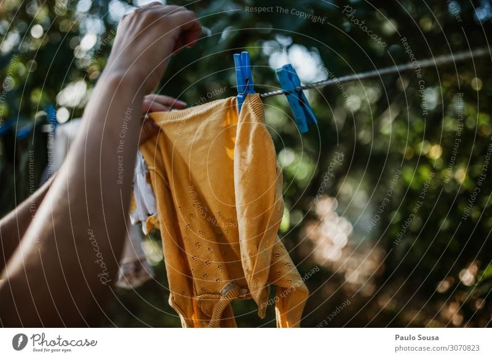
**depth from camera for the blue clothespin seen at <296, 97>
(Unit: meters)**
0.776 m.

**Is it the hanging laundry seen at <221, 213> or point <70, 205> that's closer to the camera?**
Point <70, 205>.

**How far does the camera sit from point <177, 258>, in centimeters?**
84.5 cm.

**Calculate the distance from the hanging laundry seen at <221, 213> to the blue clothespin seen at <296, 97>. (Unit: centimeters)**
15.6 cm.

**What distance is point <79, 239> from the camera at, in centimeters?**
56.7 cm.

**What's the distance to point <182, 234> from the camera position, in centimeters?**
83.6 cm.

